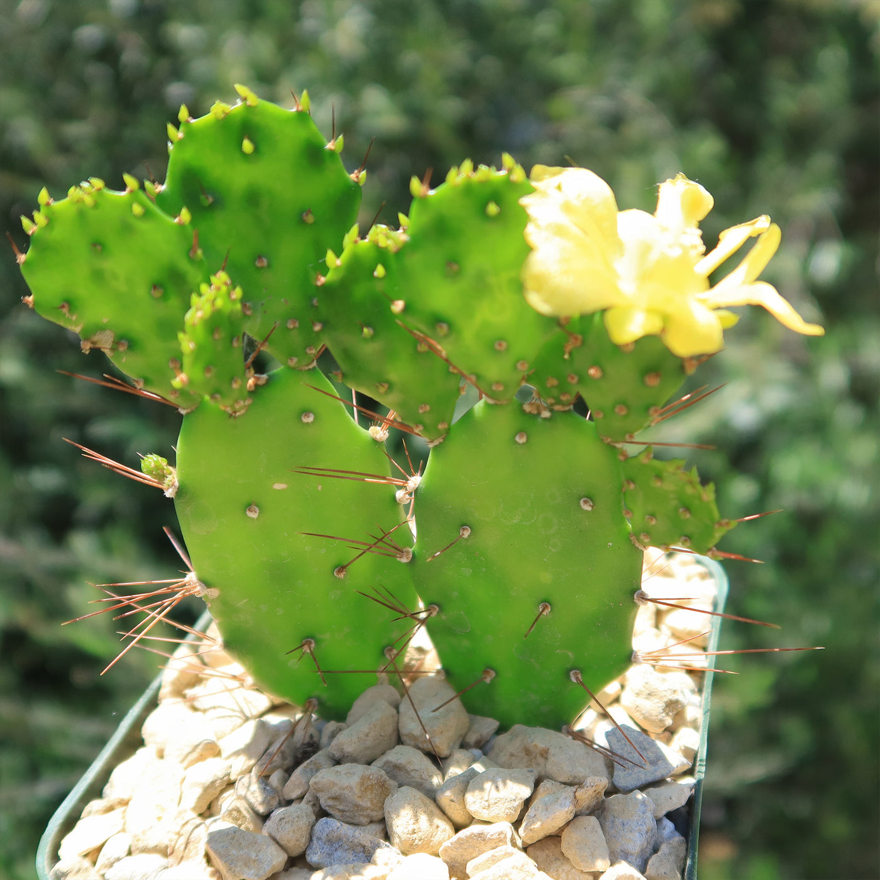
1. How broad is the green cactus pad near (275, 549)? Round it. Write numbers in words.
Three centimetres.
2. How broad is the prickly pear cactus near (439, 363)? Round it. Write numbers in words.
Eleven centimetres.
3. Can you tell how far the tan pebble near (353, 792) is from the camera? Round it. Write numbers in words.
Twenty centimetres.
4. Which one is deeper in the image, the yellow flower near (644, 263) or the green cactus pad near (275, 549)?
The green cactus pad.
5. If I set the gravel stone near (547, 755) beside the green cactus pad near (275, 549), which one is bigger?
The green cactus pad.
